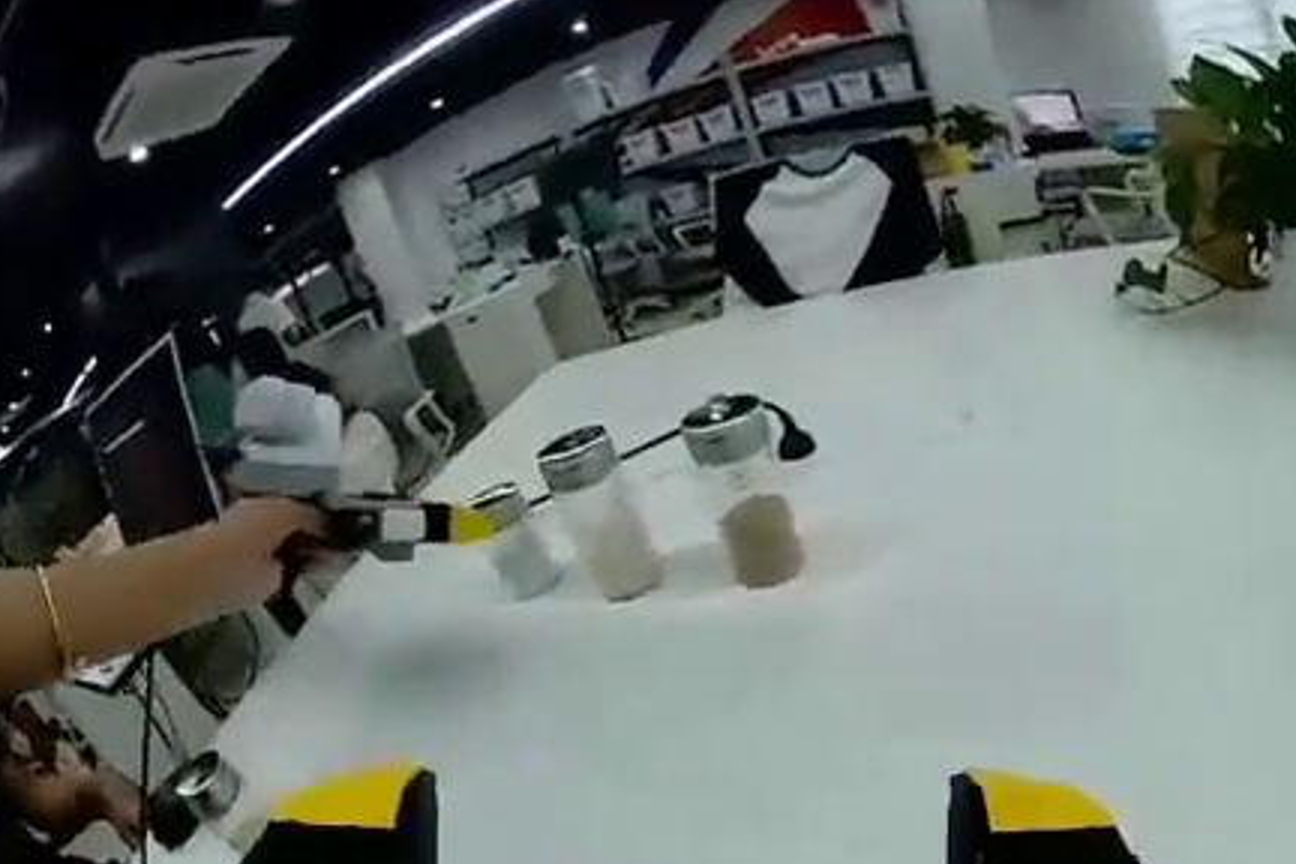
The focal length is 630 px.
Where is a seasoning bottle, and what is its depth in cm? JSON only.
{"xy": [583, 475], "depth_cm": 42.3}
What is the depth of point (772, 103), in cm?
412.5
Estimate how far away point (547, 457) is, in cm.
43.2
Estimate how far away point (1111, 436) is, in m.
0.434
